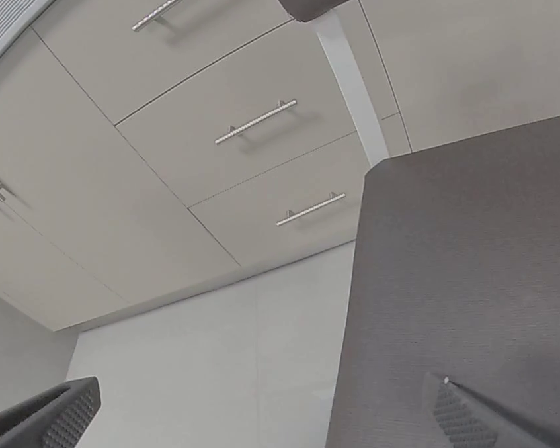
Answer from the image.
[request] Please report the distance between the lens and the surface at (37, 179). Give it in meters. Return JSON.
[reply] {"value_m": 0.607}
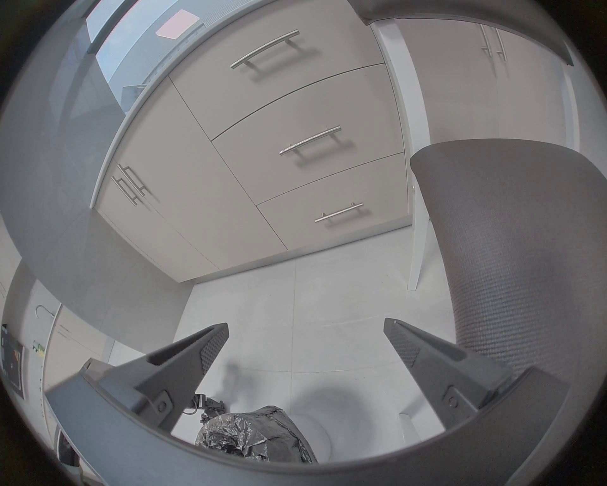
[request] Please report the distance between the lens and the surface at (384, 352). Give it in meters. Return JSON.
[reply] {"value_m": 0.364}
